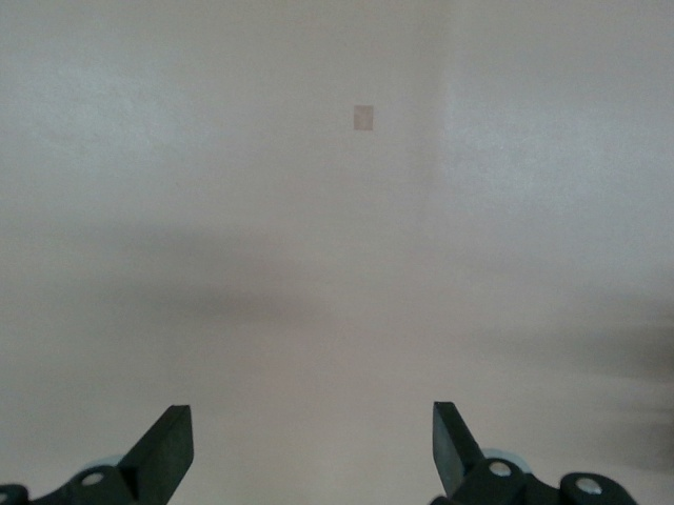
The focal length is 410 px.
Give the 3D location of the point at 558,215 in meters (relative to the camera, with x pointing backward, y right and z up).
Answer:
(-0.520, 0.280, 0.054)

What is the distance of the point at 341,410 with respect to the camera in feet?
1.880

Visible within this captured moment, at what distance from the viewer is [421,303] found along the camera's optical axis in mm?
544

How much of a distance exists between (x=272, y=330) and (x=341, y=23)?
0.400 meters

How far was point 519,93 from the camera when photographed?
1.632 ft

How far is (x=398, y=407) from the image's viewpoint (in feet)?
1.869

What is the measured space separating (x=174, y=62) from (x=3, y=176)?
10.75 inches

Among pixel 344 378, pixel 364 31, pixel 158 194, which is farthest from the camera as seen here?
pixel 344 378

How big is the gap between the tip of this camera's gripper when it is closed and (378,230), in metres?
0.383

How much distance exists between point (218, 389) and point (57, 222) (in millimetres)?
313

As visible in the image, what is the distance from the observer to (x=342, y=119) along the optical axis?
508mm

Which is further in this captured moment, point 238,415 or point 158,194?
point 238,415

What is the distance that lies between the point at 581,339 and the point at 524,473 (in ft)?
1.727

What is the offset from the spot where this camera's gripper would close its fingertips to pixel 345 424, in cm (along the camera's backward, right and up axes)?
(-41.2, 1.8, -17.5)

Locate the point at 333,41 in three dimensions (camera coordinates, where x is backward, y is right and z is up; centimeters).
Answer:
(-49.3, -0.8, 26.2)

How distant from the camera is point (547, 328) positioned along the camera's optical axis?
21.46 inches

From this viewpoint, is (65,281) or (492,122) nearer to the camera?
(492,122)

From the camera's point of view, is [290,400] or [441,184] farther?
[290,400]

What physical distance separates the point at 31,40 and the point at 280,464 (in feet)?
2.126

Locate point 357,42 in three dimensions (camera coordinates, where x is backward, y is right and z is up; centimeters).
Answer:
(-49.3, 2.1, 26.1)

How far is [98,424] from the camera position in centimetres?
58.7

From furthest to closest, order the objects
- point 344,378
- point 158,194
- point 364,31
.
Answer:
point 344,378
point 158,194
point 364,31

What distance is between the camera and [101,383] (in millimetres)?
576

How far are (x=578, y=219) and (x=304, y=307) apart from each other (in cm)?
37.3

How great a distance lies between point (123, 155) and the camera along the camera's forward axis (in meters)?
0.523

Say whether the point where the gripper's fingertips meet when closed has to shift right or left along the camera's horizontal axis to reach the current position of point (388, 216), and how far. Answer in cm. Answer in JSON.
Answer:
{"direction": "right", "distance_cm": 7.2}

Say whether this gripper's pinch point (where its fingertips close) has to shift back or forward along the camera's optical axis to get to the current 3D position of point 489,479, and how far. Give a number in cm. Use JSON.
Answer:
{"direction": "back", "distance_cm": 6.4}
